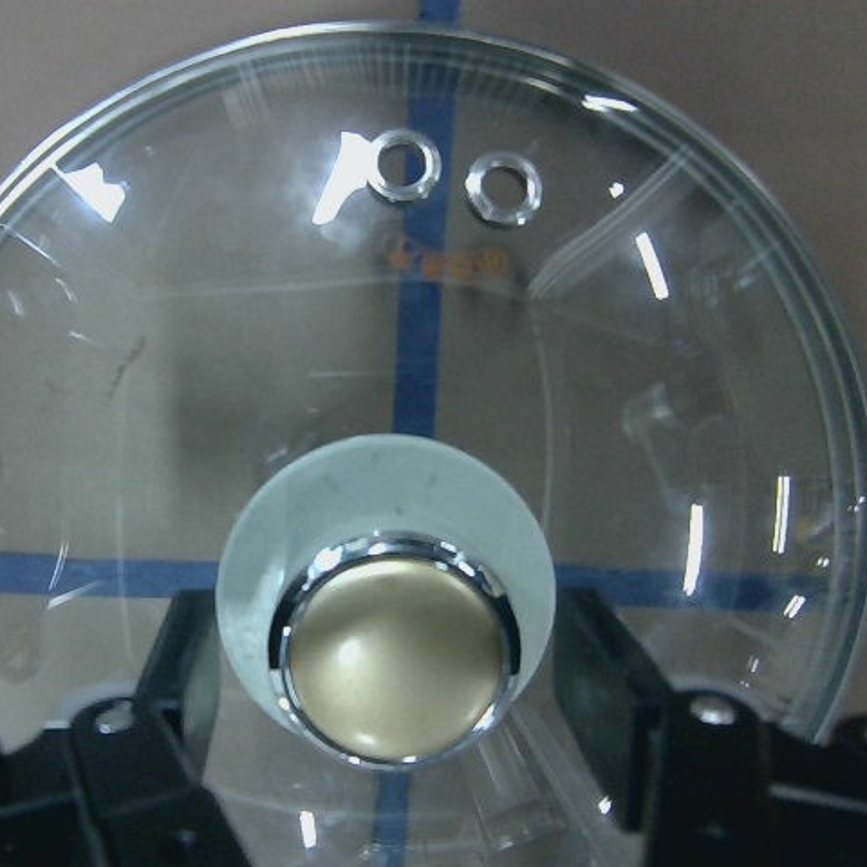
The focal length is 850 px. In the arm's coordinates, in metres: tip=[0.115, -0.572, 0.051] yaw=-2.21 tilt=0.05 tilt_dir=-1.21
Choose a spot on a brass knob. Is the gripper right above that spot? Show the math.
Brass knob: at (400, 651)
Where the gripper would land: (388, 635)
Error right in the picture ≈ 0.001 m
Error up in the picture ≈ 0.004 m
Picture right, in the arm's axes = (cos(yaw), sin(yaw)) = (cos(-2.21), sin(-2.21)) = (-0.597, -0.803)
Picture up, in the arm's axes = (-sin(yaw), cos(yaw)) = (0.803, -0.597)
Move = error right × picture right + error up × picture up = 0.001 × (-0.597, -0.803) + 0.004 × (0.803, -0.597) = (0.003, -0.003) m
New position = tip + move = (0.115, -0.572) + (0.003, -0.003) = (0.118, -0.575) m
Distance to move = √(0.003² + (-0.003)²) = 0.004 m
Lined up (within 0.02 m)? 0.004 < 0.02, so yes
